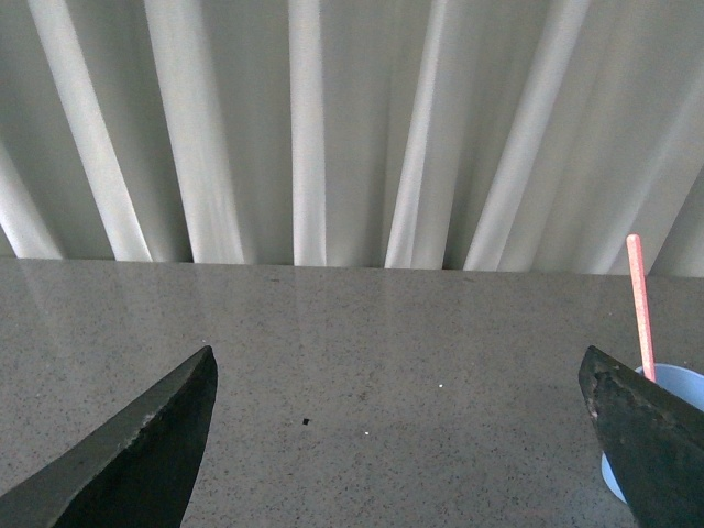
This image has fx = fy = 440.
Distance of the surface at (x=334, y=367) relative to the surface at (x=45, y=352)? Use cm. Reply in plain English.
Answer: A straight line from the surface at (x=45, y=352) to the surface at (x=334, y=367) would be 33.0 centimeters long.
nearer the camera? the surface at (x=119, y=386) or the surface at (x=193, y=310)
Reply in plain English.
Answer: Between the surface at (x=119, y=386) and the surface at (x=193, y=310), the one more in the foreground is the surface at (x=119, y=386).
How much distance separates the camera from the surface at (x=334, y=367)? Use cm. Reply in plain English.
Answer: The surface at (x=334, y=367) appears at a camera distance of 48.5 centimeters.
Does the surface at (x=65, y=297) appear closer to the camera than the surface at (x=45, y=352) in this picture?
Answer: No
Between the surface at (x=118, y=122) and the surface at (x=554, y=325), how far is it? Use cm. Reply in plain English.
Answer: Measured point to point, the surface at (x=554, y=325) and the surface at (x=118, y=122) are 60.3 centimeters apart.
Checking: how far is the surface at (x=118, y=122) from my camera right now? Use cm. Reply in plain English.
Answer: The distance from the camera to the surface at (x=118, y=122) is 54.0 centimeters.
